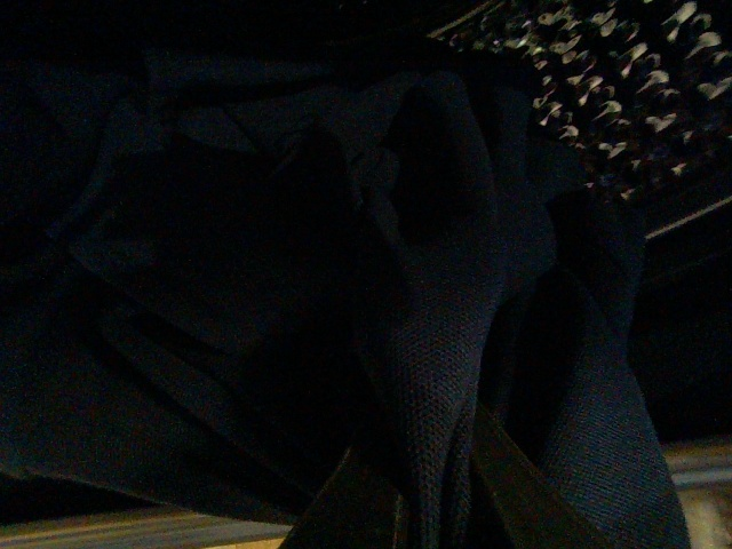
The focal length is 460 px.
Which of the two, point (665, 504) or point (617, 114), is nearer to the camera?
point (665, 504)

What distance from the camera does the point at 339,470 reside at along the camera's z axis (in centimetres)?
6.4

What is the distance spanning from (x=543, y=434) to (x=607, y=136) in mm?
312

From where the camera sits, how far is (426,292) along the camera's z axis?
0.077m

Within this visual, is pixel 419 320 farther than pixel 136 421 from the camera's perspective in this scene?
No

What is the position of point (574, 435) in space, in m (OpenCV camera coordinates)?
(0.039, 0.029, 0.084)

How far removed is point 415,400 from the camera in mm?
67

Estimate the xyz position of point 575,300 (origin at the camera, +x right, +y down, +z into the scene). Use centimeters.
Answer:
(5.0, 0.5, 10.7)

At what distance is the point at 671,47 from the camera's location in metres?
0.315

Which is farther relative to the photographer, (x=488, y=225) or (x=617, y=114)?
(x=617, y=114)

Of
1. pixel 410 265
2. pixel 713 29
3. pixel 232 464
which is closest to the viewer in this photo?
pixel 410 265

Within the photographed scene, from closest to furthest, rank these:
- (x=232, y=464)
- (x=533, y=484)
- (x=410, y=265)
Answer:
(x=533, y=484)
(x=410, y=265)
(x=232, y=464)

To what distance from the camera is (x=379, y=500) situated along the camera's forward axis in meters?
0.060

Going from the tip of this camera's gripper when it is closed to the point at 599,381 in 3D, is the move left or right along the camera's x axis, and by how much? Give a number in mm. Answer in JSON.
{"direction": "right", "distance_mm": 37}

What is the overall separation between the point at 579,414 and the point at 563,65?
0.363 m

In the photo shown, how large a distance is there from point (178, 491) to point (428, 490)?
0.075m

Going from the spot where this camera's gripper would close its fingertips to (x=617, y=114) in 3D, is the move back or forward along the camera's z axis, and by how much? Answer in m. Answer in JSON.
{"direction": "forward", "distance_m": 0.225}

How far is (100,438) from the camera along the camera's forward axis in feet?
0.382

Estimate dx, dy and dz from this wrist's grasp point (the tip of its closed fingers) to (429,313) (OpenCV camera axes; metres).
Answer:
(0.000, -0.013, -0.028)

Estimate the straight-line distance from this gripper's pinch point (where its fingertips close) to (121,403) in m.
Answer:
0.078

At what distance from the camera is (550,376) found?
95 millimetres

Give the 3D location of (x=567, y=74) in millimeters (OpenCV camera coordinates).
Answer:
(161, -164, 361)

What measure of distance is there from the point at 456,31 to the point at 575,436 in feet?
1.429

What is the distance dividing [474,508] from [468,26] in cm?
45.8

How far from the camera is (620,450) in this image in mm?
85

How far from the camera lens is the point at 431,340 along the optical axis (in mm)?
71
